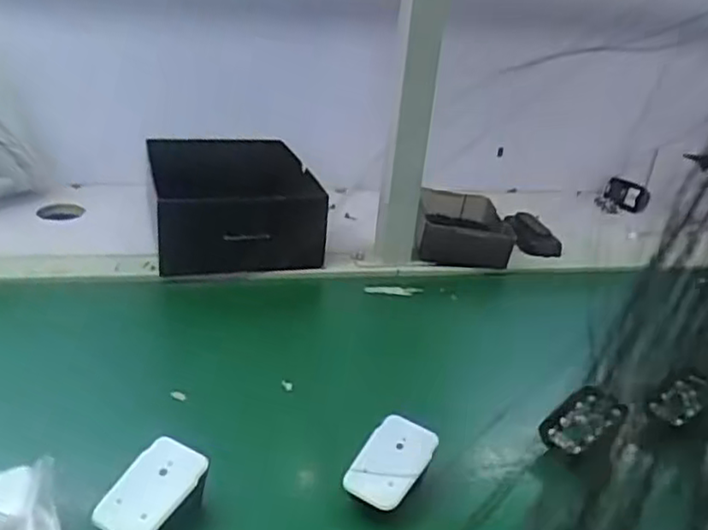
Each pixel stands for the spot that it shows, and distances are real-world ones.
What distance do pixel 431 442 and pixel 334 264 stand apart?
345 mm

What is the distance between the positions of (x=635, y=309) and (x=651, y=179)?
0.338m

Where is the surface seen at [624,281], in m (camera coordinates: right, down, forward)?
(0.350, 0.022, 0.878)

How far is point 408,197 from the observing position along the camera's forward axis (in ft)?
4.927

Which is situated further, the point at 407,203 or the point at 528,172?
the point at 407,203

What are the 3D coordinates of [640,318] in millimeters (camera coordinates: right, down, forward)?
(366, 68, 866)

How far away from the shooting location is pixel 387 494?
45.9cm

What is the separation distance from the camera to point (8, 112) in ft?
2.650

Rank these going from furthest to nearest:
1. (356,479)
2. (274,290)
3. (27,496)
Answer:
1. (274,290)
2. (356,479)
3. (27,496)

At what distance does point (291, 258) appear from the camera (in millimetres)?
766

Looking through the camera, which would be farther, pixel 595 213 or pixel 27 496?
pixel 595 213

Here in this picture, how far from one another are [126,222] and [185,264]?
24.9 centimetres

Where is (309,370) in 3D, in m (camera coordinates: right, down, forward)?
(-0.050, 0.120, 0.773)

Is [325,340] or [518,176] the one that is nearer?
[325,340]

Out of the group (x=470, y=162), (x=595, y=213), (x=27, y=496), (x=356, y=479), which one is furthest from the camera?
(x=470, y=162)

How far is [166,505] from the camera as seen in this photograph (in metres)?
0.421

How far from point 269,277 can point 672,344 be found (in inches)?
20.21

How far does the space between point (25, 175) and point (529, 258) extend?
2.111 ft

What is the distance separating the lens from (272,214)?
2.369 feet

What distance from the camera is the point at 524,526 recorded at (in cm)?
53.1

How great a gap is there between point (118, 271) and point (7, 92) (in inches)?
10.93

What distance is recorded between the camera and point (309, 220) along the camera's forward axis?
0.749 m

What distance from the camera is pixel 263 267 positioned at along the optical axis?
761 millimetres
